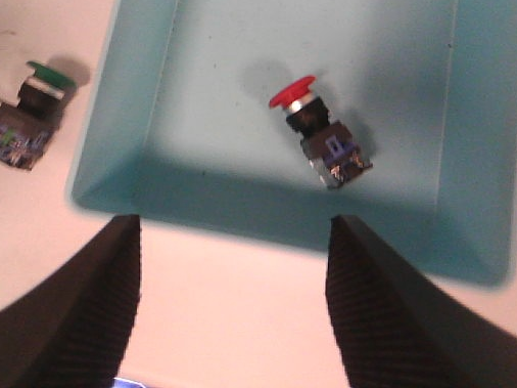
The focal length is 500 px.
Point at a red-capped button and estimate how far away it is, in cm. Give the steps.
Position in the image: (296, 90)
Edges: (270, 107), (315, 78)
Size in pixels = √((315 − 270)² + (107 − 78)²) = 54 px
True size ≈ 3.6 cm
Distance from the camera = focal length × true size / size in pixels = 500 × 3.6 / 54 = 33.3 cm
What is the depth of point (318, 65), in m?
0.384
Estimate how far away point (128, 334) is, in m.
0.104
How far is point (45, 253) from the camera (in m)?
0.371
